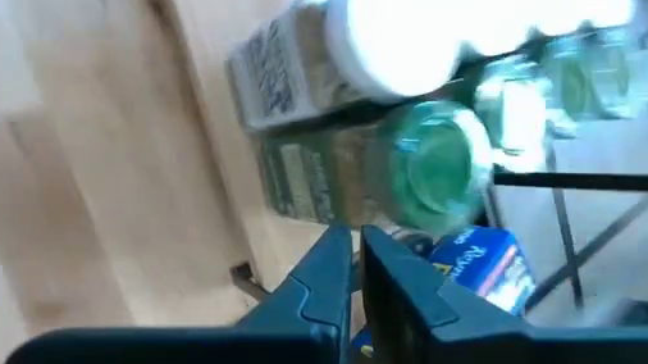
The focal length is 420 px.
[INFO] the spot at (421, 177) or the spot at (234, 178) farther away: spot at (234, 178)
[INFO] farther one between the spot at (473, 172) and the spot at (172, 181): spot at (172, 181)
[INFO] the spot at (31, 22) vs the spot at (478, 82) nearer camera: spot at (478, 82)
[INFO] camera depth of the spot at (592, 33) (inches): 7
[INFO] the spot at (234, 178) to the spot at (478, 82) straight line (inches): 5
